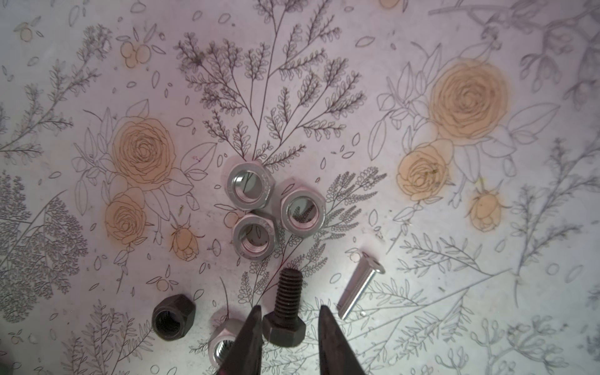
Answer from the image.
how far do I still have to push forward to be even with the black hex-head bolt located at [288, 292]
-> 1.5 cm.
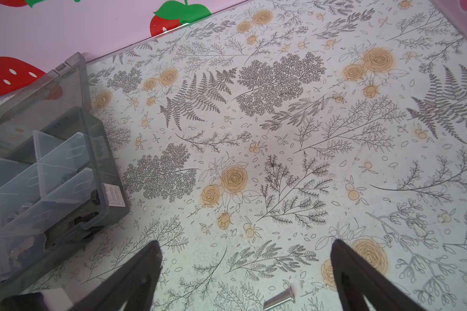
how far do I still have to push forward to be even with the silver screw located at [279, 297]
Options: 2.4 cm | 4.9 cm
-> 4.9 cm
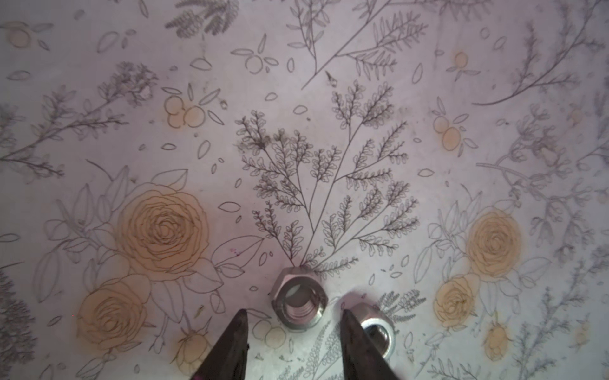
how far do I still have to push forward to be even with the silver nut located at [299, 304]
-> 0.8 cm.
